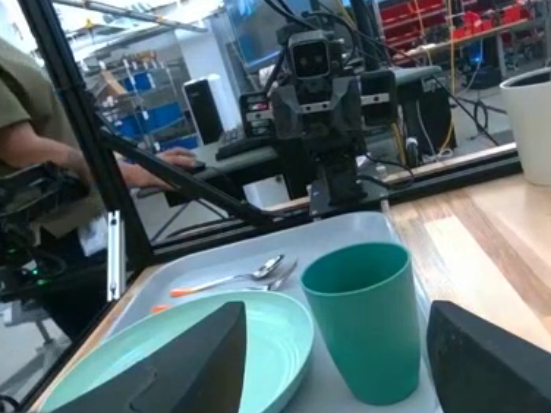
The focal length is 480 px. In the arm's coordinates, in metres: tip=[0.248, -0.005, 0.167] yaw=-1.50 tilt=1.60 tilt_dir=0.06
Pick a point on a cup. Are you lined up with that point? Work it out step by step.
Cup: at (364, 324)
Going straight down, the gripper lands: below the image
Gap right in the image: about 0.008 m
Gap up in the image: about 0.176 m
Image right, in the arm's axes = (cos(yaw), sin(yaw)) = (cos(-1.50), sin(-1.50)) = (0.071, -0.997)
Image up, in the arm's axes = (-sin(yaw), cos(yaw)) = (0.997, 0.071)
Move = gap right * image right + gap up * image up = 0.008 * (0.071, -0.997) + 0.176 * (0.997, 0.071) = (0.176, 0.005) m
New position = tip + move = (0.248, -0.005) + (0.176, 0.005) = (0.424, 0.000) m
Length of the move = sqrt(0.176^2 + 0.005^2) = 0.176 m
Lined up (within 0.02 m)? 0.176 >= 0.02, so no
